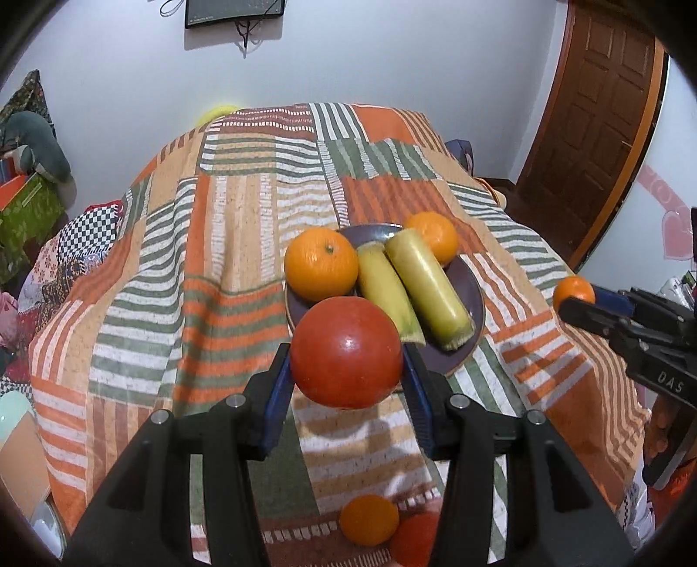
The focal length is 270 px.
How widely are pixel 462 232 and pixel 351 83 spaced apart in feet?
3.664

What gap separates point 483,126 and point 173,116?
1.819 meters

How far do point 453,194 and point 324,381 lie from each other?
42.6 cm

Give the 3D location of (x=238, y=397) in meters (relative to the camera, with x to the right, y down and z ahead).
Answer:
(-0.036, 0.038, 0.077)

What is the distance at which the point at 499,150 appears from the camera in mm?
1644

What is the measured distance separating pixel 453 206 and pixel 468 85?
4.632 ft

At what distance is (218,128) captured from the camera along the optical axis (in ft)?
1.198

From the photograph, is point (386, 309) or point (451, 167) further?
point (451, 167)

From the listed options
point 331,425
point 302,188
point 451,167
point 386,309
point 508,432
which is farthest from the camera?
point 451,167

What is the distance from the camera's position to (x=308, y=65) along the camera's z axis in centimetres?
89.0

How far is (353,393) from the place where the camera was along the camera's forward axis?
0.296ft

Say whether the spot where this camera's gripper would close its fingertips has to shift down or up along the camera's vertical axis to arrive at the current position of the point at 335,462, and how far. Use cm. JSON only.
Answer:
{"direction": "down", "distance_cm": 9.5}

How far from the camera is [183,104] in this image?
79.7 centimetres

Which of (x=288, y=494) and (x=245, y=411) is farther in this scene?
(x=288, y=494)

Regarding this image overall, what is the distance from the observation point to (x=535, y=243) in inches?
14.46

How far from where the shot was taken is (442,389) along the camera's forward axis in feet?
0.271

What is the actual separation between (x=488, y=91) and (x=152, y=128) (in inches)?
74.76

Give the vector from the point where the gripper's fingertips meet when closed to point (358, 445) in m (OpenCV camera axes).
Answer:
(0.007, 0.084, 0.038)

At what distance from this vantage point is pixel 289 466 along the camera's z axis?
0.153 metres

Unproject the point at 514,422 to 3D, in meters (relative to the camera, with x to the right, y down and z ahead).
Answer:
(0.053, 0.045, 0.065)

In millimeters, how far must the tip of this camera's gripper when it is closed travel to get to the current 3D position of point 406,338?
80

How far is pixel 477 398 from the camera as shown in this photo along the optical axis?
19.2 cm

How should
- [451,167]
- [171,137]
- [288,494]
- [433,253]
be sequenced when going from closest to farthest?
[288,494], [433,253], [451,167], [171,137]

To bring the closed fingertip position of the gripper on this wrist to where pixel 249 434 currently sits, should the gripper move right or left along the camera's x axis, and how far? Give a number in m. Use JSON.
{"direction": "left", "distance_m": 0.029}

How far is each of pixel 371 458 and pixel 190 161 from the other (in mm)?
424

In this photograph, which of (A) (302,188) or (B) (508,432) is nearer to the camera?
(B) (508,432)

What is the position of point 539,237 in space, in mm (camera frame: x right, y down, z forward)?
(333, -78, 380)
